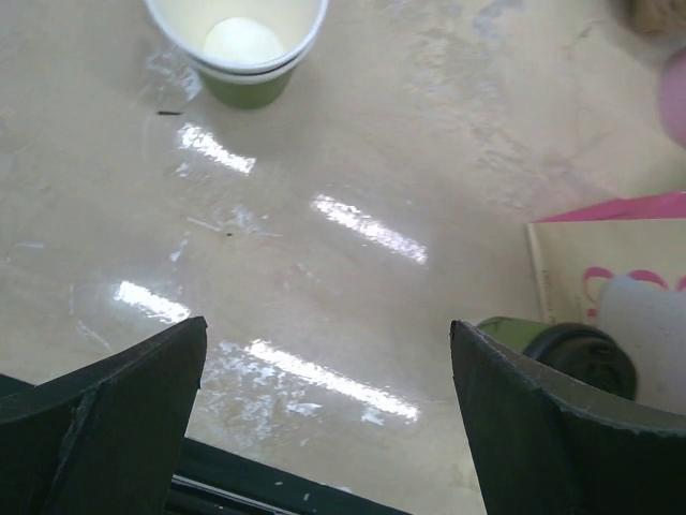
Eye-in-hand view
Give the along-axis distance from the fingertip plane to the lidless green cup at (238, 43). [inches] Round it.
Moving straight along its axis, the tool tip reaches the level of the lidless green cup at (238, 43) after 9 inches.
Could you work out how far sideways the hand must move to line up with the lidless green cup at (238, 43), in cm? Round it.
The lateral shift required before the jaws line up with the lidless green cup at (238, 43) is 7 centimeters to the left.
